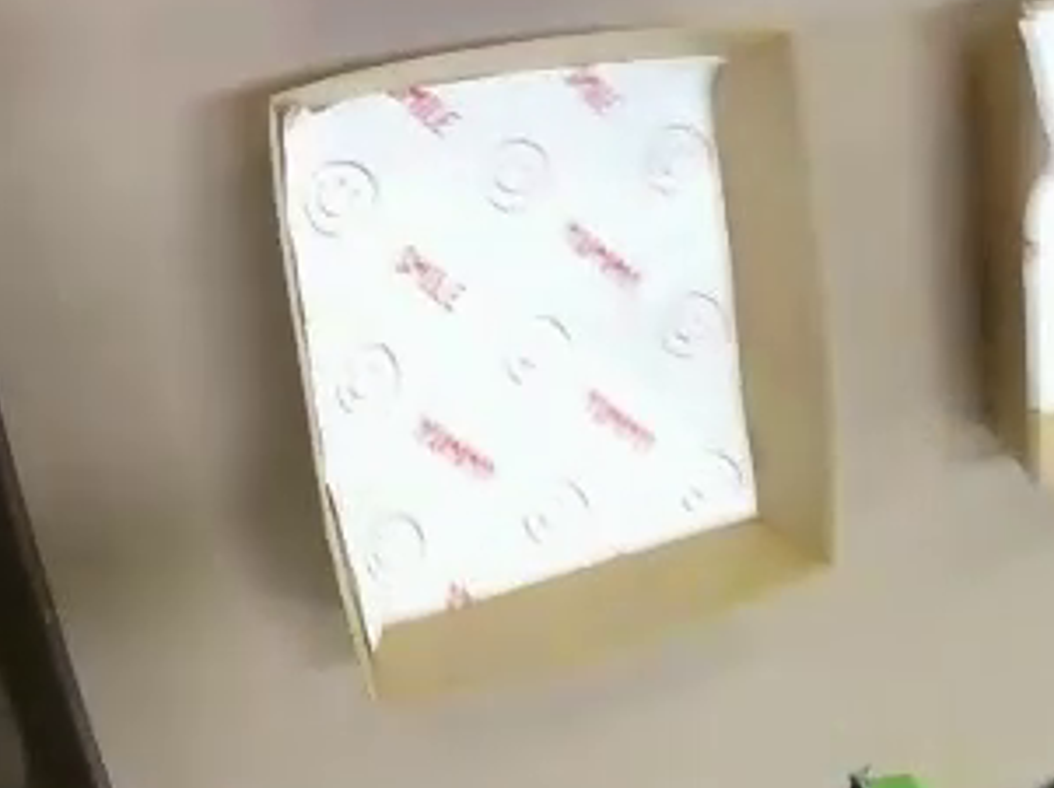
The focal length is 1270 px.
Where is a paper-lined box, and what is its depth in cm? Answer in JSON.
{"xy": [534, 348], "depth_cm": 32.0}
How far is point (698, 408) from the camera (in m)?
0.34
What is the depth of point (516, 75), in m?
0.30
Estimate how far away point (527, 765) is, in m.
0.35
